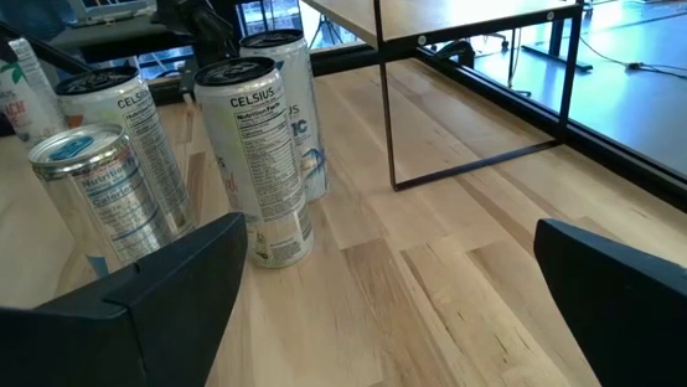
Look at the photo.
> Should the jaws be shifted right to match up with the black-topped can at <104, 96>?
nope
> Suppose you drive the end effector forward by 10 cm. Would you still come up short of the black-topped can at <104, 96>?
yep
